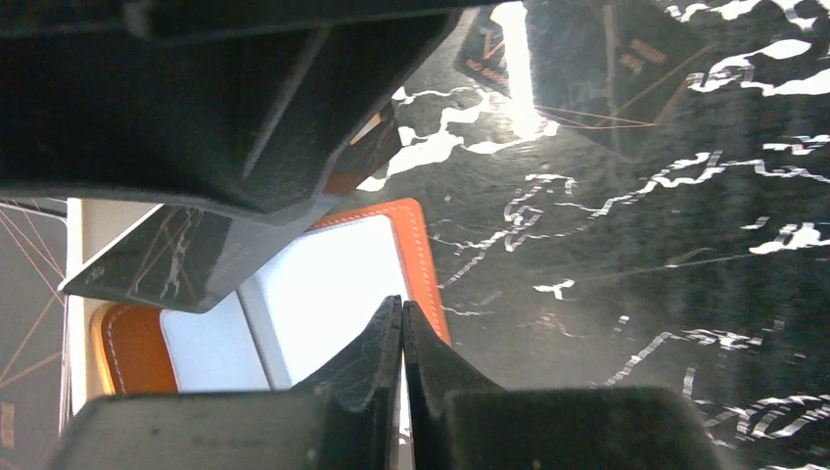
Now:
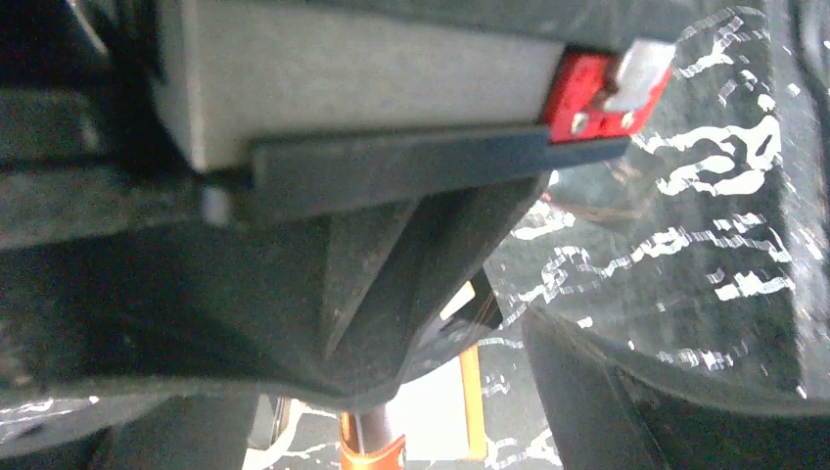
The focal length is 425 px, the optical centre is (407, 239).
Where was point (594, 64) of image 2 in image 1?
out of view
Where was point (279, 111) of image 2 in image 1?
out of view
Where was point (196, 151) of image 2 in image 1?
out of view
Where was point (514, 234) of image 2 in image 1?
[467, 147]
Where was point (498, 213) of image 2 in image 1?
moved
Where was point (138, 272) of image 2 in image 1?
moved
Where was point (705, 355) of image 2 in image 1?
[723, 337]
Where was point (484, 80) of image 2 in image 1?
out of view
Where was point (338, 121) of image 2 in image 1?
out of view
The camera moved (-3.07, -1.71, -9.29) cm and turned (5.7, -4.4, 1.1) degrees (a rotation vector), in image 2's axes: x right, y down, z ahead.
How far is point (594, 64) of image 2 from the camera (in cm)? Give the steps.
Same point in image 1: out of view, so can't triangulate
Depth by eye ≈ 4.2 cm
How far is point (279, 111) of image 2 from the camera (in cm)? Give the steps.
Same point in image 1: out of view, so can't triangulate
Depth by eye ≈ 3.0 cm
